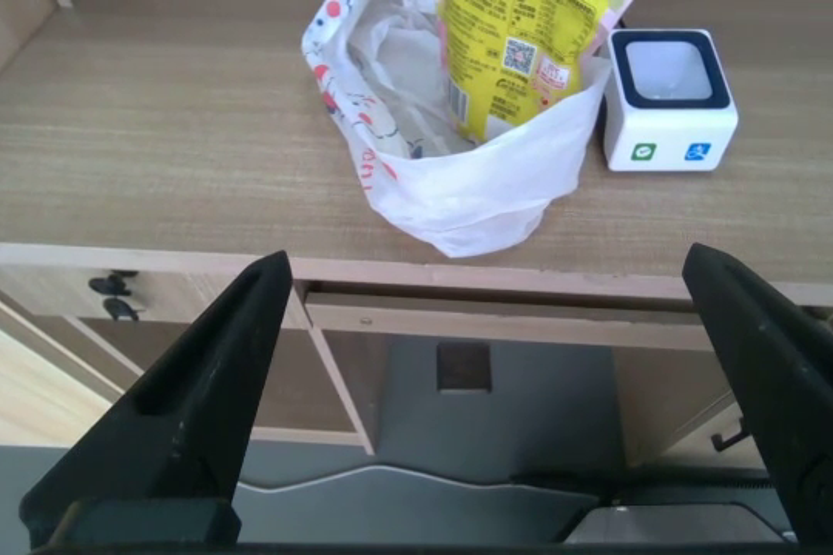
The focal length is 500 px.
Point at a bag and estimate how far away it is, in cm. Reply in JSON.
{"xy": [463, 193], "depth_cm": 32.5}
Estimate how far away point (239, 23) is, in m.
0.549
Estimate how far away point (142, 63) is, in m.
0.506
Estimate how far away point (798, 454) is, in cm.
8.6
